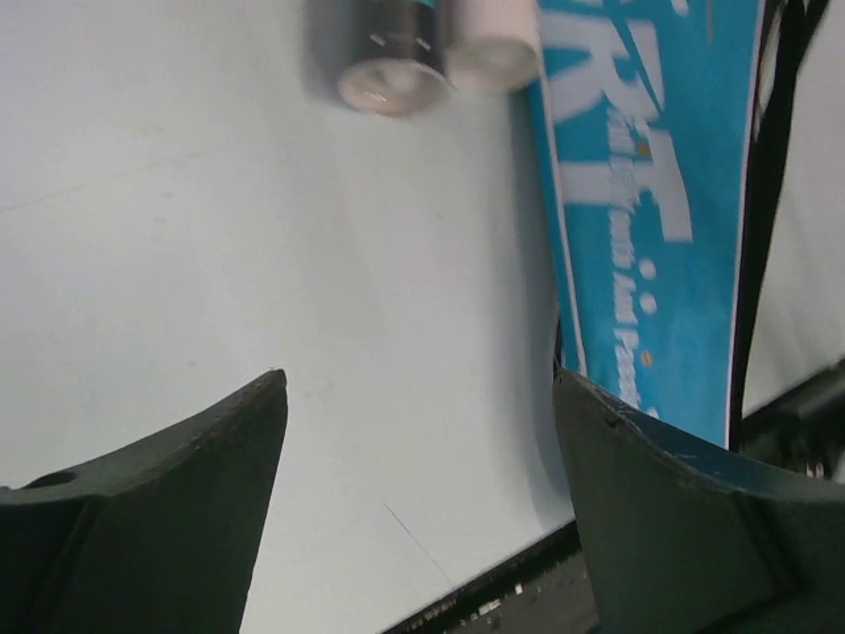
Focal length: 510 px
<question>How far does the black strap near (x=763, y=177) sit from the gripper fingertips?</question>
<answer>Approximately 447 mm</answer>
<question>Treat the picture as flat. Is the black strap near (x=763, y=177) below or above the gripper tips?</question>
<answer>Above</answer>
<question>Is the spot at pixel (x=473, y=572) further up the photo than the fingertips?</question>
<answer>No</answer>
